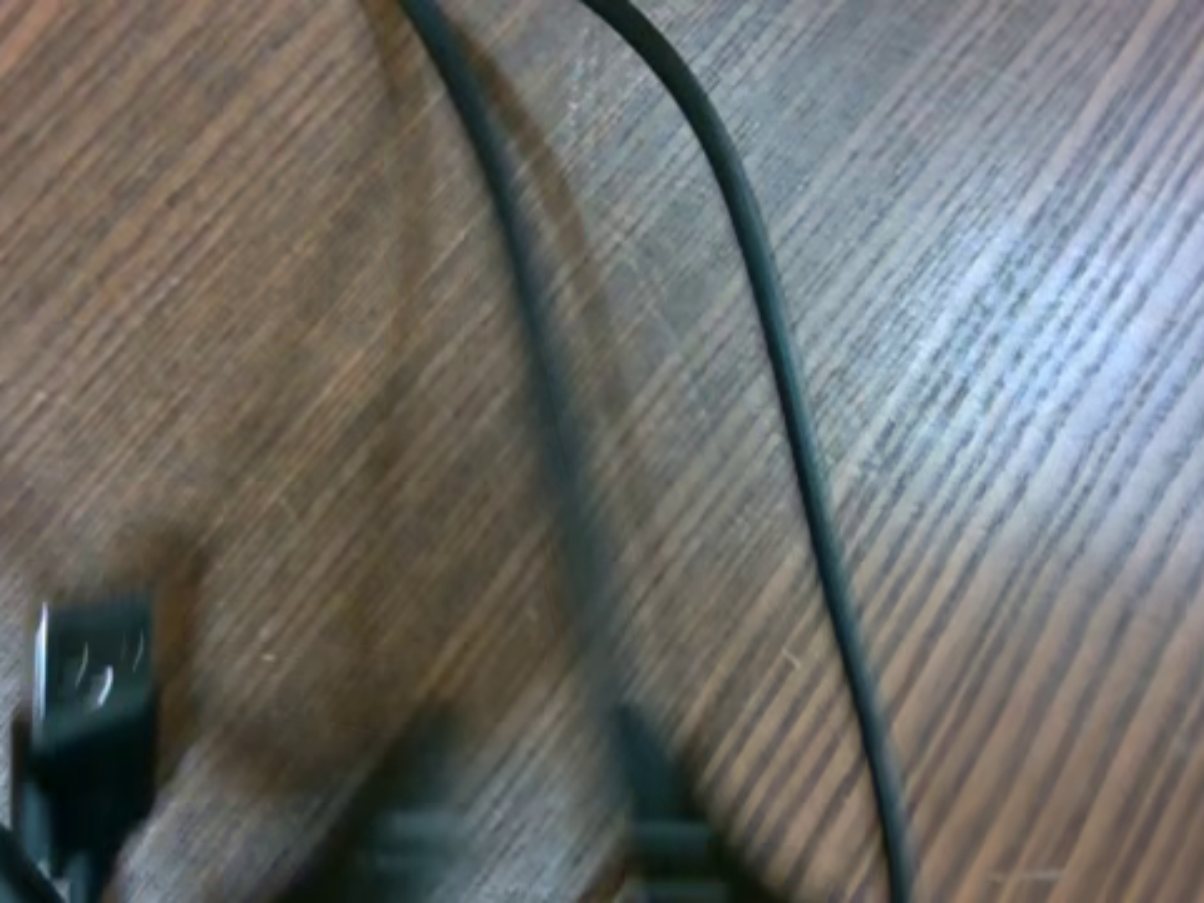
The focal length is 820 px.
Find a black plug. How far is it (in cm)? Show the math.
Location: (89, 731)
Edge pixels: (13, 748), (154, 748)
Span in pixels = 154 - 13 = 141 px
Real span: about 1.6 cm
Depth = focal length * real span / span in pixels = 820 * 1.6 / 141 = 9.3 cm
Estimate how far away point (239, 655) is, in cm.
10.5
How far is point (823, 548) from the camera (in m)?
0.127
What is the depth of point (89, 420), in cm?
10.0
